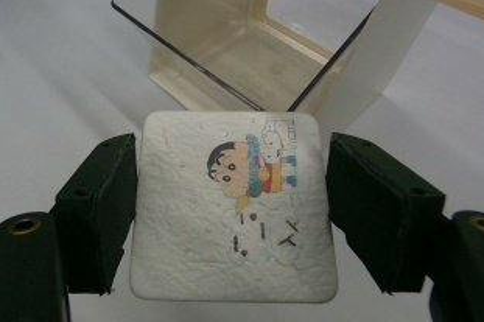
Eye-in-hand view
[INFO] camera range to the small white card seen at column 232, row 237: 0.083 m
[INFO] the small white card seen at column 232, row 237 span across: 0.049 m
